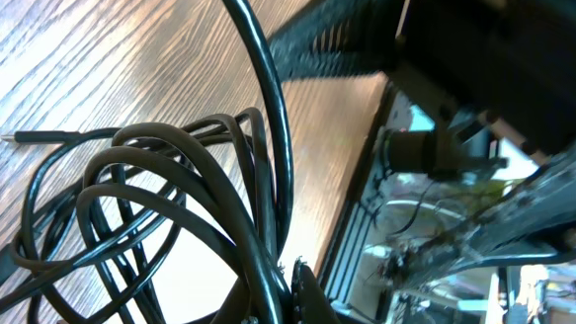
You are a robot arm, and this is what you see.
> What depth does the camera see the surface at (323, 186) at, in m? Answer in JSON.
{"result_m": 0.42}
> whats closer to the camera the surface at (42, 171) or the surface at (498, 120)
Answer in JSON.
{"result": "surface at (498, 120)"}
> What is the distance between the camera and the surface at (497, 322), in m? Answer in JSON.
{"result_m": 1.26}
> How far is it from the surface at (9, 244) over to the surface at (340, 73), in m? Answer in JSON.
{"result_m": 0.22}
> What is the direct line distance between the surface at (42, 171) and the surface at (498, 120), in m? Answer in JSON.
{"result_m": 0.25}
> Can you tell me whether the surface at (340, 73) or the surface at (9, 244) is closer to the camera? Answer in JSON.
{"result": "surface at (340, 73)"}
> Between the surface at (497, 322) and the surface at (474, 83), what's the distance, in m? Answer in JSON.
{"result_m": 1.51}
